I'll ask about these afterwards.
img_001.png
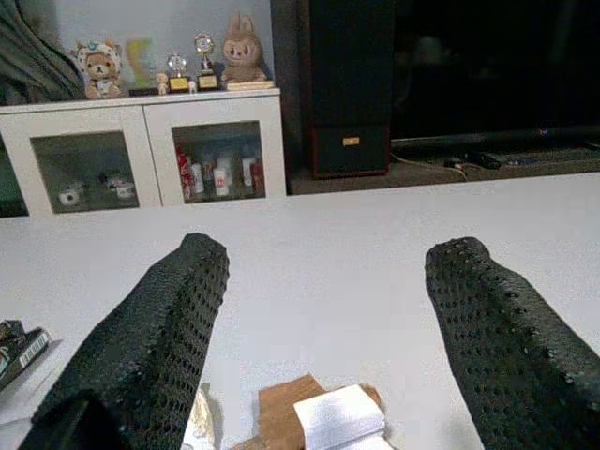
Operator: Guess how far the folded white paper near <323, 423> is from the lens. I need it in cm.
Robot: 20.1
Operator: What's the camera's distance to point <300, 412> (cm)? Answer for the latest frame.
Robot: 20.4
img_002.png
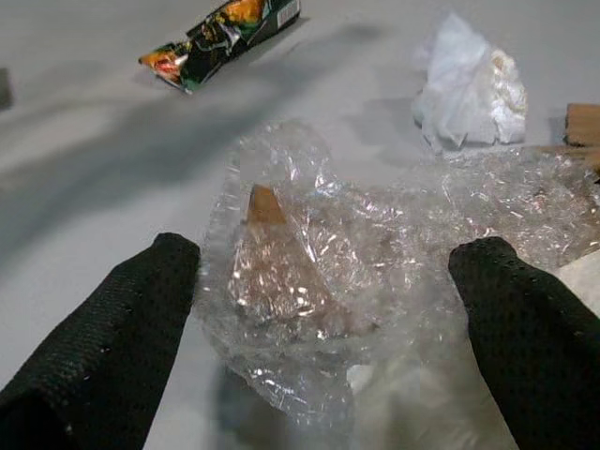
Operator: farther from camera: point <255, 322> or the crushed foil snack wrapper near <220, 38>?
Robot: crushed foil snack wrapper near <220, 38>
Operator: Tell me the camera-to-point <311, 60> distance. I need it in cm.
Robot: 25.8
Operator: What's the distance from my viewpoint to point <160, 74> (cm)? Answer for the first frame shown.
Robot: 121.1
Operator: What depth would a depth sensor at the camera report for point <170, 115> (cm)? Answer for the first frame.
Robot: 102.2
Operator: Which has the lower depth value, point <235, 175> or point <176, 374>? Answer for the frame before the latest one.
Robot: point <176, 374>
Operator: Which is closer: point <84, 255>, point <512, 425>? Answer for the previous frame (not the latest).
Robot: point <512, 425>
